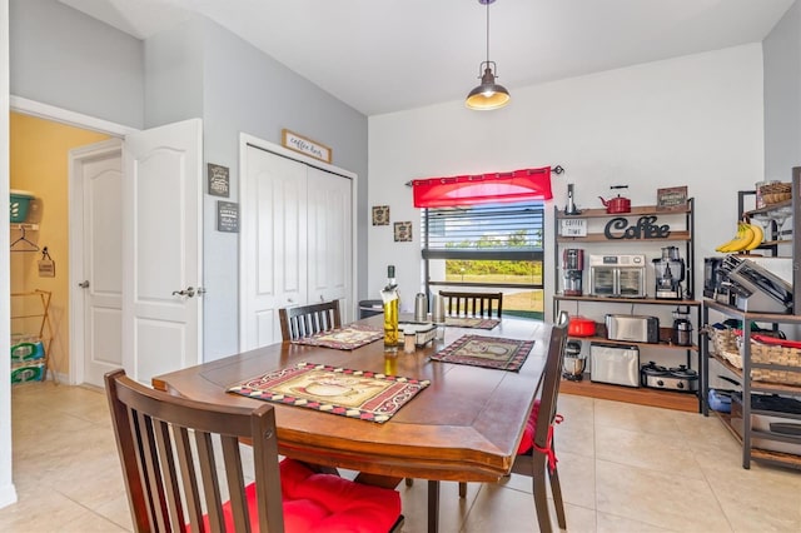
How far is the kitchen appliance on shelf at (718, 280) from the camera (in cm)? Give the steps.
Endpoints: (717, 256), (717, 300)
Physical span ~ 31.1 cm
Apparent span = 300 - 256 = 44 px
Focal length ~ 390 px
Distance = focal length * physical span / apparent span = 390 * 31.1 / 44 = 275.7 cm
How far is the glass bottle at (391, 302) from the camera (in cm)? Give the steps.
Endpoints: (388, 265), (393, 349)
Physical span ~ 38.2 cm
Apparent span = sqrt((393 - 388)**2 + (349 - 265)**2) = 84 px
Distance = focal length * physical span / apparent span = 390 * 38.2 / 84 = 177.4 cm
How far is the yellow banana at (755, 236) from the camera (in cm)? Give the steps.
Endpoints: (755, 224), (750, 251)
Physical span ~ 17.6 cm
Apparent span = sqrt((755 - 750)**2 + (251 - 224)**2) = 27 px
Distance = focal length * physical span / apparent span = 390 * 17.6 / 27 = 254.2 cm
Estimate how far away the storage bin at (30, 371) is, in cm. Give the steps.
Endpoints: (11, 374), (45, 371)
Physical span ~ 31.9 cm
Apparent span = sqrt((45 - 11)**2 + (374 - 371)**2) = 34 px
Distance = focal length * physical span / apparent span = 390 * 31.9 / 34 = 365.9 cm
